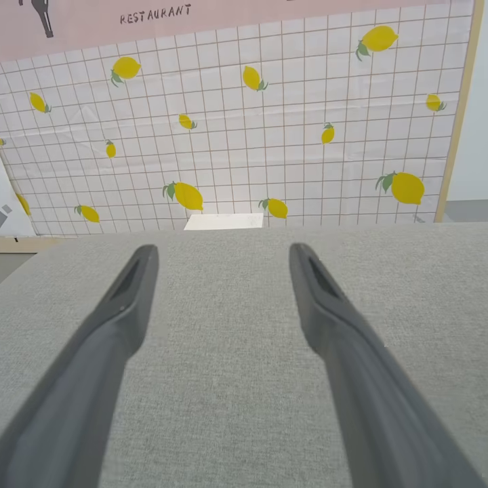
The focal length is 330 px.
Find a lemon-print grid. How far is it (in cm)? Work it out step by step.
Location: (251, 156)
Edges: (3, 156), (455, 110)
Apparent span = sqrt((455 - 3)^2 + (156 - 110)^2) = 454 px
Actual span ≈ 125.8 cm
Distance = focal length * actual span / apparent span = 330 * 125.8 / 454 = 91.4 cm
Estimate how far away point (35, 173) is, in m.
1.061
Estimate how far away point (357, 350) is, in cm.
8.5
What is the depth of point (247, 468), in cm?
19.1
